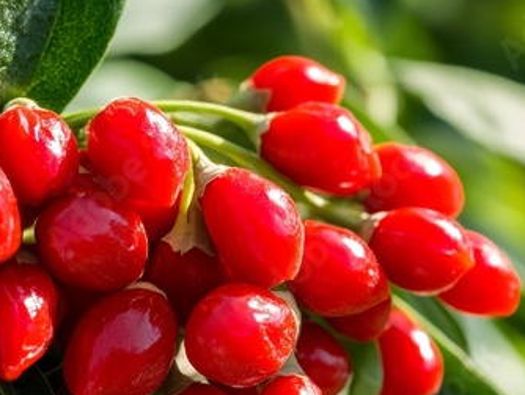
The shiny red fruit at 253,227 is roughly 1 centimetre across.
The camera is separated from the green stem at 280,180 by 23 centimetres.
